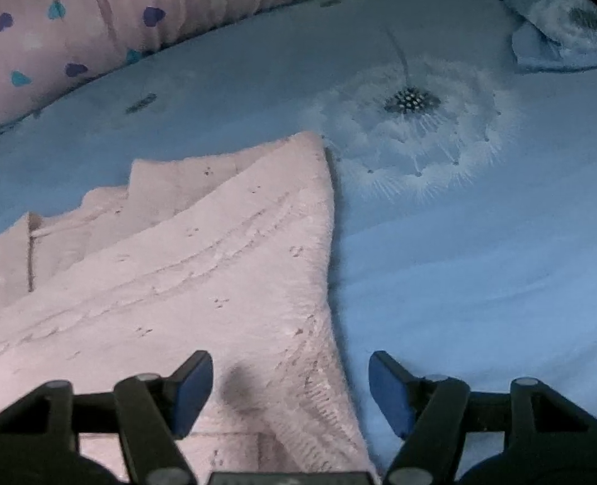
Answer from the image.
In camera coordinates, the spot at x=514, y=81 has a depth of 306 mm.
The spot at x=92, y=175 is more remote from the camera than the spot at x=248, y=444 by 260 mm.
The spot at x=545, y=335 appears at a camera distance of 164 mm.
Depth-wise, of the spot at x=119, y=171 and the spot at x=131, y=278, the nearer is the spot at x=131, y=278.
